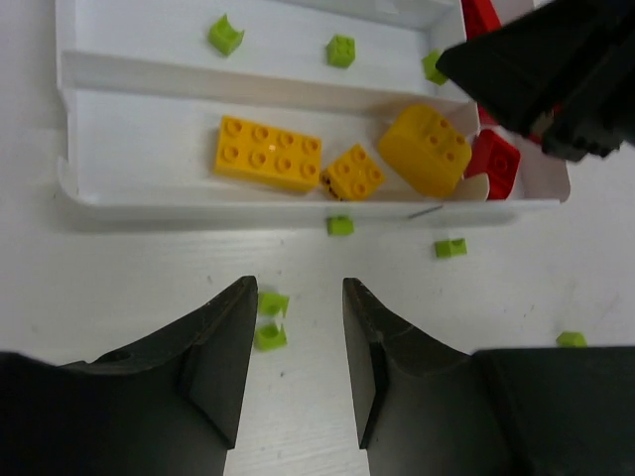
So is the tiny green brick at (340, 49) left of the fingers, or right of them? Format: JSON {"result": "right"}
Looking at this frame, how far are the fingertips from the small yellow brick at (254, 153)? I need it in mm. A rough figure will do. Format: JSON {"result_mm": 107}
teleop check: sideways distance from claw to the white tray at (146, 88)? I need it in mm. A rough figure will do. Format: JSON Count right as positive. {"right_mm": -95}
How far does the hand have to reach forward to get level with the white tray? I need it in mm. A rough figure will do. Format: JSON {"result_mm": 131}
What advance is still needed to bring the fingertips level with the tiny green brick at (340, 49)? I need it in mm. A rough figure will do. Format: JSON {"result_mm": 195}
